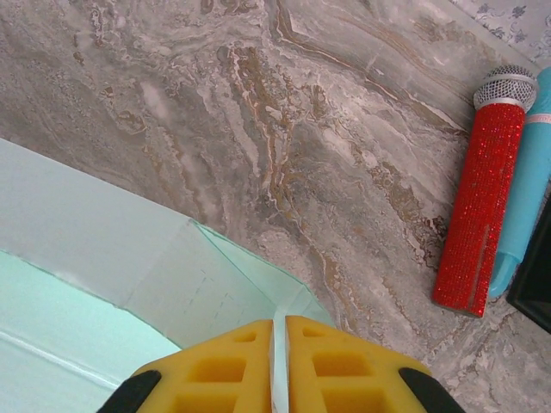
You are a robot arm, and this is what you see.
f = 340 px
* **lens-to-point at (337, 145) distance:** 29.5 centimetres
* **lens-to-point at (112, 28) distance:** 26.7 centimetres
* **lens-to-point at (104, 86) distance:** 25.8 centimetres
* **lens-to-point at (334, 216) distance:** 28.4 centimetres
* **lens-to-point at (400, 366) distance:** 6.4 centimetres
